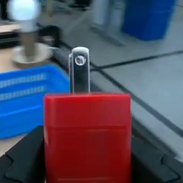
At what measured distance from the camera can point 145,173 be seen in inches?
2.78

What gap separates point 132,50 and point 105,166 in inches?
110.05

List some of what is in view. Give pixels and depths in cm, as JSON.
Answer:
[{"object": "red block", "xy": [87, 152], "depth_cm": 7.3}]

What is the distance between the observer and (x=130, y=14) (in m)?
3.07

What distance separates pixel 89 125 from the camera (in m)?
0.07

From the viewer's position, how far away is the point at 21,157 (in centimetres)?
6.8

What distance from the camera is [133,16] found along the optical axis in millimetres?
3052

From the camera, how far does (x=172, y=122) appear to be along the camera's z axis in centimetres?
178.0

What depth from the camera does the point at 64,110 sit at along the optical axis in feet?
0.24

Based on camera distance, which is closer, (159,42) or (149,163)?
(149,163)

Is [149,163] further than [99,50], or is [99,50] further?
[99,50]

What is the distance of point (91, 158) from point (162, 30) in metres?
3.25

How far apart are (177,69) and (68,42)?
1.22 metres

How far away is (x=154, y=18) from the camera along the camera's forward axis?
289.7cm

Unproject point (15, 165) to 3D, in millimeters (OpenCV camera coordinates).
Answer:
(-22, 21, 63)

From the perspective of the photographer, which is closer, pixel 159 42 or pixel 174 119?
pixel 174 119

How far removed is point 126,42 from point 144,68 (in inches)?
26.23

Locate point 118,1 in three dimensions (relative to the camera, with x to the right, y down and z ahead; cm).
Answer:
(31.9, -110.4, 292.8)
